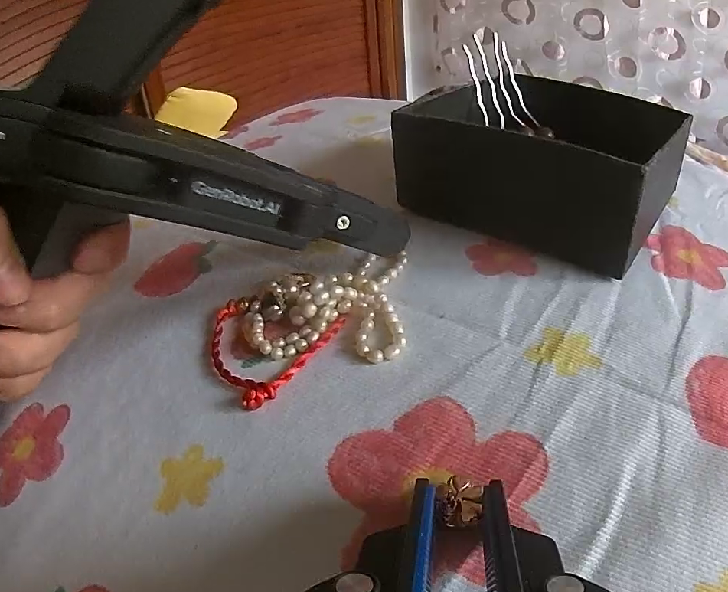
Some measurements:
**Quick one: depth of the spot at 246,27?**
893 millimeters.

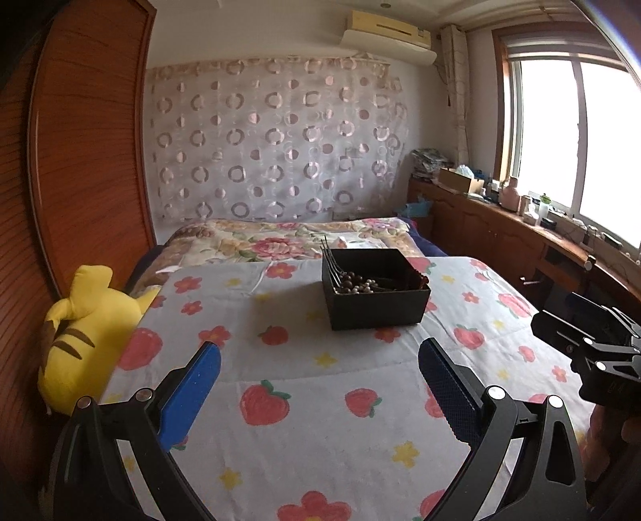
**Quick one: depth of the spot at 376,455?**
162 millimeters.

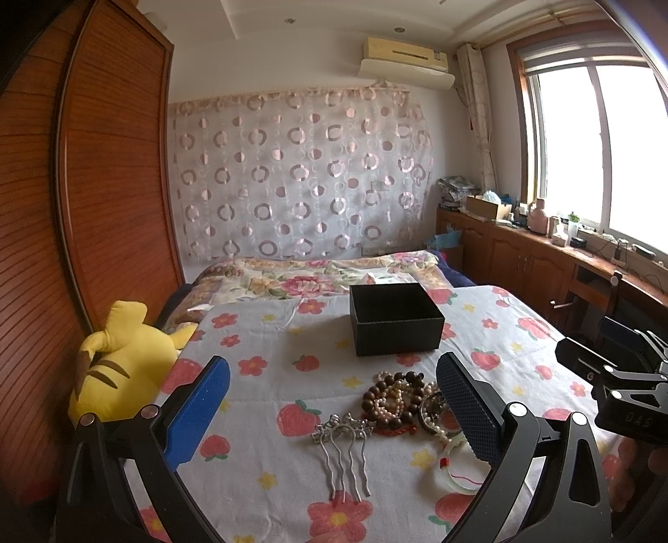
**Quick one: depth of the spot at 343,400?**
278 millimeters.

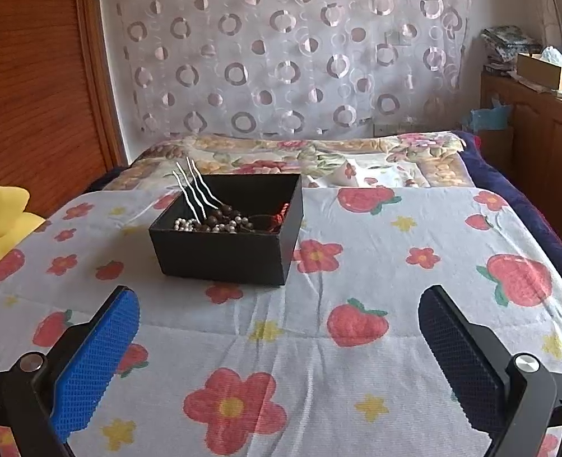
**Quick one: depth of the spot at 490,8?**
1519 millimeters.

